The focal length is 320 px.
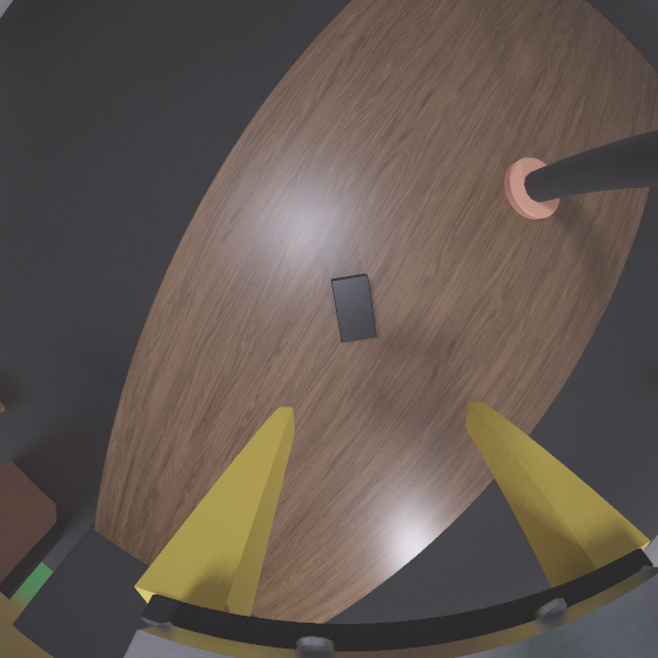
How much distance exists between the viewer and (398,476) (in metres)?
0.465

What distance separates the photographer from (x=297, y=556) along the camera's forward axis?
0.512 metres

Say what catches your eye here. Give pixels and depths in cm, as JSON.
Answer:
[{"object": "block", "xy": [354, 308], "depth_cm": 36.9}]

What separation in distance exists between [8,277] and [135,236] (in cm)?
117.0

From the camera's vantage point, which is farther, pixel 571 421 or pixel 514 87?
pixel 571 421

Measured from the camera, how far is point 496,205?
37.8 cm

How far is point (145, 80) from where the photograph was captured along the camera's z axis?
1.086 meters

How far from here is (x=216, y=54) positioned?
3.491 feet

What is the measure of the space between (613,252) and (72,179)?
6.974 ft

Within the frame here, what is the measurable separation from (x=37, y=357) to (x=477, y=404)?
7.480ft

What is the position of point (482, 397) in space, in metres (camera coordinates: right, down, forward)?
(0.229, 0.102, 0.434)

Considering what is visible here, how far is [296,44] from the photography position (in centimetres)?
105.3

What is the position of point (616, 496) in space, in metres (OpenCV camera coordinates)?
(2.199, 1.282, 1.511)

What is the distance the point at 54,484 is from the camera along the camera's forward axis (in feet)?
5.331

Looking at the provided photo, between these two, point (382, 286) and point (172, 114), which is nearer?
point (382, 286)

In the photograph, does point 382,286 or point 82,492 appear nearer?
point 382,286

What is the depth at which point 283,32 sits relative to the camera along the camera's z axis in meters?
1.037

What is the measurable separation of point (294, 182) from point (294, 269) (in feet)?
0.376
